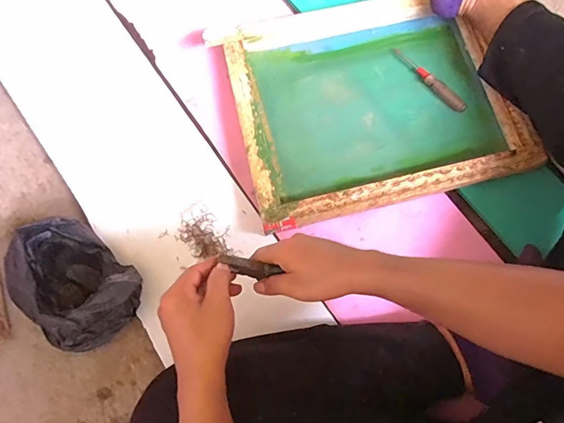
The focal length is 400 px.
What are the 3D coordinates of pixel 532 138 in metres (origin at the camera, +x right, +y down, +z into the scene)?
(0.396, -0.116, 0.607)

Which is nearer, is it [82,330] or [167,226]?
[82,330]

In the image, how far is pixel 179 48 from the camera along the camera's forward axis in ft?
2.390

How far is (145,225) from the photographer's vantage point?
2.173 ft

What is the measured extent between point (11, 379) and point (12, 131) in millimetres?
406

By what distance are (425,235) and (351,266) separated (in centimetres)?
24.3

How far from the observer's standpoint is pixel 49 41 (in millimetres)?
751

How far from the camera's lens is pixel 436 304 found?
39.1 cm

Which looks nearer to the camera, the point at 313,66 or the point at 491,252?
the point at 491,252

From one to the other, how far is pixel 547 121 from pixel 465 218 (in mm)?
186

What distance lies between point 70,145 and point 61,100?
0.286 feet

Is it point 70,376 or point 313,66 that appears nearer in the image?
point 70,376

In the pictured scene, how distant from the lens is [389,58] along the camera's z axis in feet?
2.284

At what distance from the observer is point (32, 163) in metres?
0.704

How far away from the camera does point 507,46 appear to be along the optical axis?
0.592 meters

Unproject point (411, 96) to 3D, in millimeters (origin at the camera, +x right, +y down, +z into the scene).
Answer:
(225, -200, 680)

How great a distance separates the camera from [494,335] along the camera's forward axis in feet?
1.200

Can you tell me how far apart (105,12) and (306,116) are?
42.8 centimetres

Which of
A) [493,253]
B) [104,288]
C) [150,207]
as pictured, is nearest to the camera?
[104,288]

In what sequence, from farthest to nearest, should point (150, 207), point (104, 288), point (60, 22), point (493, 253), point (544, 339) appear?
point (60, 22) → point (150, 207) → point (493, 253) → point (104, 288) → point (544, 339)

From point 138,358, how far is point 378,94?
58.1 cm

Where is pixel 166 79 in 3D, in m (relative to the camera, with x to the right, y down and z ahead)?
(-0.203, -0.234, 0.719)

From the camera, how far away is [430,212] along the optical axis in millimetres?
632
